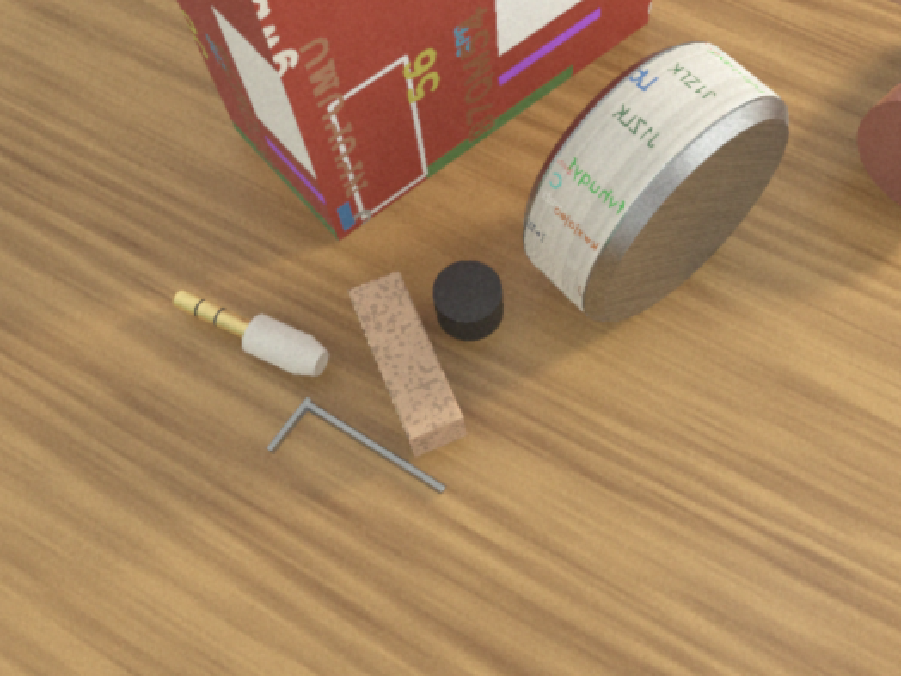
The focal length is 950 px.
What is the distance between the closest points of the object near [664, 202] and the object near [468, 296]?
1.4cm
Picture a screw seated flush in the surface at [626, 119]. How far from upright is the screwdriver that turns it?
18°
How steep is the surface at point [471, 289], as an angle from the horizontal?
0°
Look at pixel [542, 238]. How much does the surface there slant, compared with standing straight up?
11°
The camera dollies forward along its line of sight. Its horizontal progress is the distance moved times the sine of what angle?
26°
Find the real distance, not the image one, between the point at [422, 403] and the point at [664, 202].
9.5cm
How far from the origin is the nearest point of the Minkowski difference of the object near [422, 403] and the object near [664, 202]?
3.9cm
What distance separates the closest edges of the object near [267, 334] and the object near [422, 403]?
1.3cm
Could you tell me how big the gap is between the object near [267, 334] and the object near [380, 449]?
0.7cm
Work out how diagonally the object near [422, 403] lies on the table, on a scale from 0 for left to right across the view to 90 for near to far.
68°
